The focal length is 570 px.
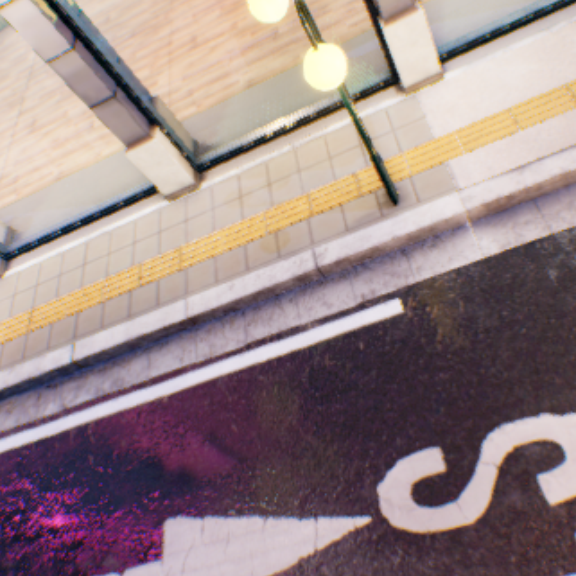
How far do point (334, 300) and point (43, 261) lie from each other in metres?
3.98

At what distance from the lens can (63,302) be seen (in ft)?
21.4

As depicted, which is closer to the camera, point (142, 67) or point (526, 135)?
point (526, 135)

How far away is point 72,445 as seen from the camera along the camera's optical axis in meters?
5.68

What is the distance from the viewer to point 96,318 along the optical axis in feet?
20.2

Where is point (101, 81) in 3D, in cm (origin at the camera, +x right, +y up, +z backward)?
(-175, 195, -534)

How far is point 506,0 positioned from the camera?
5867 millimetres

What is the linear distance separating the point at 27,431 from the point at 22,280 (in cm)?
198

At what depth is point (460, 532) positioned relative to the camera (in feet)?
12.5

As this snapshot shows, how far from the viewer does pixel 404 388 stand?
4472 millimetres

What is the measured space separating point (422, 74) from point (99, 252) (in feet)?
13.4

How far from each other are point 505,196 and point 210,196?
3145 millimetres

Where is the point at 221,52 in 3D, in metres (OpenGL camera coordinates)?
(-0.92, 3.30, -7.88)

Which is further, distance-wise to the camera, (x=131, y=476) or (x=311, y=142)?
(x=311, y=142)

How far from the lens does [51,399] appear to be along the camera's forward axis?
612 centimetres

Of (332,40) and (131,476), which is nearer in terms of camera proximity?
(131,476)

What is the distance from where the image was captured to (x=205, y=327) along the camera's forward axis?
567cm

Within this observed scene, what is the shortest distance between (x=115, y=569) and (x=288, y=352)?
2.23 metres

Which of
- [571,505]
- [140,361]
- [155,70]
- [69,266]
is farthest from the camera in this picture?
[155,70]

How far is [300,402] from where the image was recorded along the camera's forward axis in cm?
481

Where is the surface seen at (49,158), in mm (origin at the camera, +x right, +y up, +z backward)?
(-3514, 1928, -8457)

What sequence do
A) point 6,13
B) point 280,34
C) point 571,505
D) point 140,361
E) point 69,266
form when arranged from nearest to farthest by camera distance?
point 571,505
point 6,13
point 140,361
point 69,266
point 280,34

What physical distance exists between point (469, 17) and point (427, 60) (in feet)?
3.38
